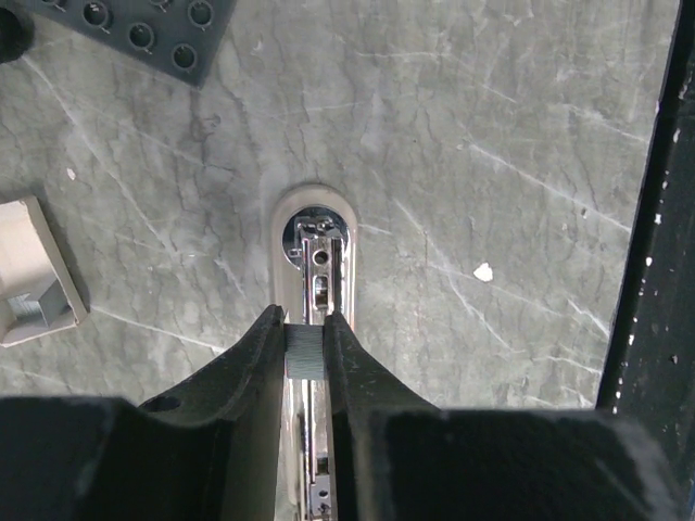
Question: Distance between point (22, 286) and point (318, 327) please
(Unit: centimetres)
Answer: 13.3 cm.

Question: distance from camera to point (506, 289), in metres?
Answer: 0.225 m.

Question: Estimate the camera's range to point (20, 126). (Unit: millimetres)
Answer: 173 mm.

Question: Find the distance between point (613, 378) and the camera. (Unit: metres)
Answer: 0.248 m.

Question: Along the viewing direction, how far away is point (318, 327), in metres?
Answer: 0.143 m.

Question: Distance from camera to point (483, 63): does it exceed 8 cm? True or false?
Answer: True.

